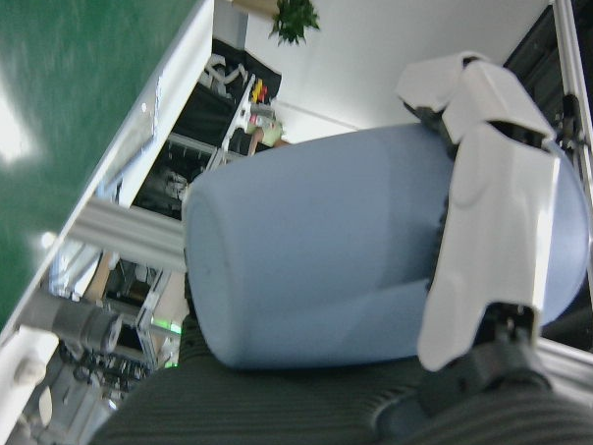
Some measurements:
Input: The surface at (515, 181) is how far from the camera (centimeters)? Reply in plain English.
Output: It's roughly 11.7 centimeters from the lens.
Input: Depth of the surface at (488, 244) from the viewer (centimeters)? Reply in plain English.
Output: The surface at (488, 244) sits about 11.5 centimeters away.
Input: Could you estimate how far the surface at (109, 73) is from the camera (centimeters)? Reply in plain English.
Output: About 37.4 centimeters.
